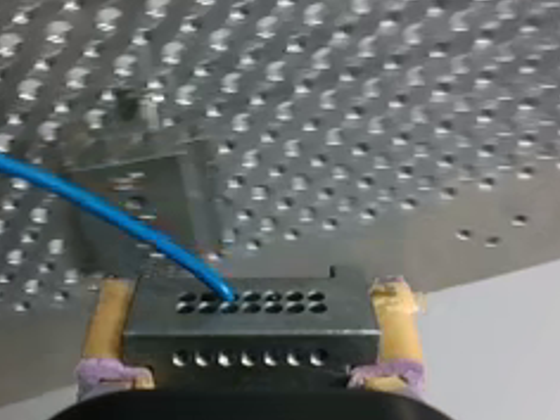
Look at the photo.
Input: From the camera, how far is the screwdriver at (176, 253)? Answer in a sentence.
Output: I can't tell, because I don't see any screwdriver.
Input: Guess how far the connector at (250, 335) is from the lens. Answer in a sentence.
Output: The z-distance from the camera to the connector at (250, 335) is 4.3 inches.
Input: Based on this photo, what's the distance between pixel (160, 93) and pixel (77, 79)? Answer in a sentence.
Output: A string stretched from pixel (160, 93) to pixel (77, 79) would measure 1.3 inches.
